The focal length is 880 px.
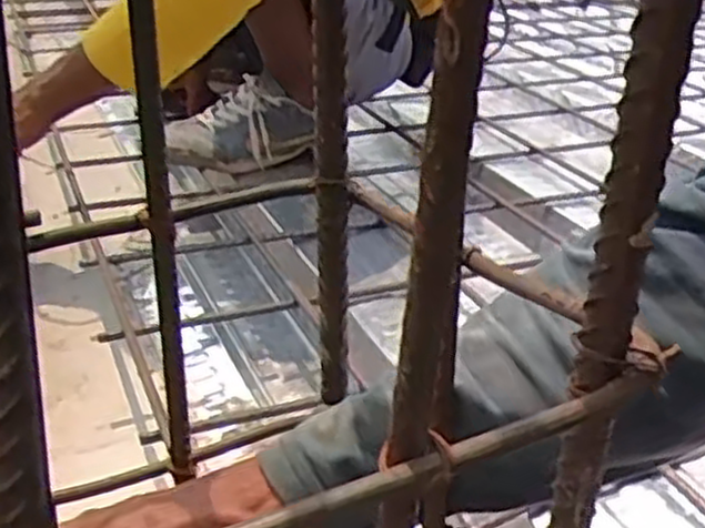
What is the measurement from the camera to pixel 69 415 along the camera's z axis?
759 millimetres

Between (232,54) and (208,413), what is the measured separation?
25.53 inches

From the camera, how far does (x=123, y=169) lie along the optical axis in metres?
1.163

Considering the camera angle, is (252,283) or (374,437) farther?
(252,283)

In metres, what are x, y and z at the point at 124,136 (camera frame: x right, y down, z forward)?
(-0.329, -0.184, 1.268)

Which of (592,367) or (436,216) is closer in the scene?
(436,216)

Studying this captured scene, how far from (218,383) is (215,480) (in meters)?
0.425

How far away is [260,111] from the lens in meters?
1.102

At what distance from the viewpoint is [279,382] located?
792mm

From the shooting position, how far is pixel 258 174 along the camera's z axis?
3.681 ft

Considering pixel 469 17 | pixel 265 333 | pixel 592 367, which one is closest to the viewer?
pixel 469 17

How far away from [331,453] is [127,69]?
665mm

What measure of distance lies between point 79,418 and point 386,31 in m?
0.586

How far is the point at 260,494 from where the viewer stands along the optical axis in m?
0.368

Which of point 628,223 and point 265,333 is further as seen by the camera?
point 265,333

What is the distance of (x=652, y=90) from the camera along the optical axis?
19.2 cm

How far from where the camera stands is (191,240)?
1102 millimetres

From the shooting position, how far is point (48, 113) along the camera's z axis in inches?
36.34

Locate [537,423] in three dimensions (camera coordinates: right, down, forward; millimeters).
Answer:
(45, 39, 215)

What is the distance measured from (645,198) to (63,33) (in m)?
1.861

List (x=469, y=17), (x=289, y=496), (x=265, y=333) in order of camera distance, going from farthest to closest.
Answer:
1. (x=265, y=333)
2. (x=289, y=496)
3. (x=469, y=17)

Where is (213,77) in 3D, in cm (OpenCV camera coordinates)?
(-20.3, -27.3, 128.1)

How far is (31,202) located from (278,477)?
32.60 inches
